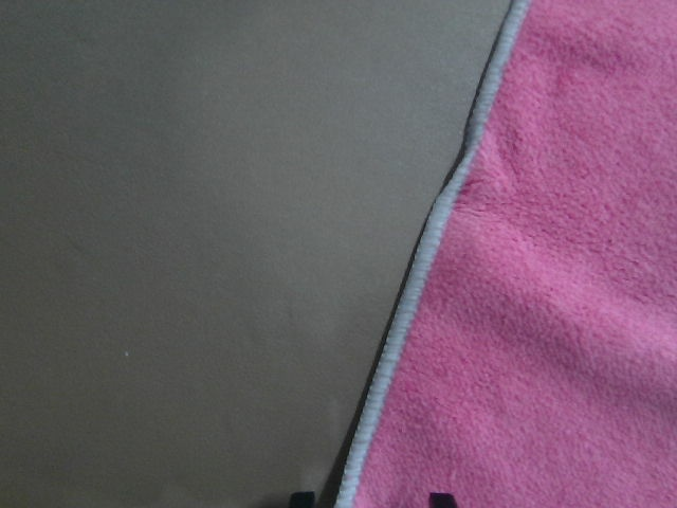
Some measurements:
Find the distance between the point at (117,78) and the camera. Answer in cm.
The point at (117,78) lies at roughly 16 cm from the camera.
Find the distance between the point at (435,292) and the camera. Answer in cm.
The point at (435,292) lies at roughly 17 cm from the camera.
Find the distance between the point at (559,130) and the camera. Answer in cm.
The point at (559,130) lies at roughly 18 cm from the camera.
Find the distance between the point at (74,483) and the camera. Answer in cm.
The point at (74,483) lies at roughly 15 cm from the camera.
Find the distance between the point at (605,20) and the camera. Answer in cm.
The point at (605,20) lies at roughly 18 cm from the camera.
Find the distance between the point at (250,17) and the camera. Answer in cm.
The point at (250,17) lies at roughly 17 cm from the camera.
